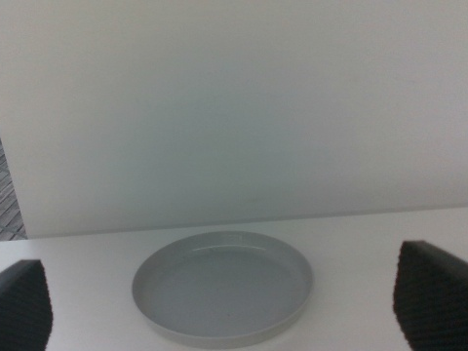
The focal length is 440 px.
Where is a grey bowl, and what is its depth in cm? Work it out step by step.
Location: (221, 286)
Edges: (133, 294), (310, 286)
Span in pixels = √((310 − 133)² + (294 − 286)²) = 177 px
True span ≈ 18.1 cm
Distance from the camera = focal length × true span / span in pixels = 440 × 18.1 / 177 = 45.0 cm
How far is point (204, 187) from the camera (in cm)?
63.4
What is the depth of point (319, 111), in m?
0.59
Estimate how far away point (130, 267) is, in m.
0.52
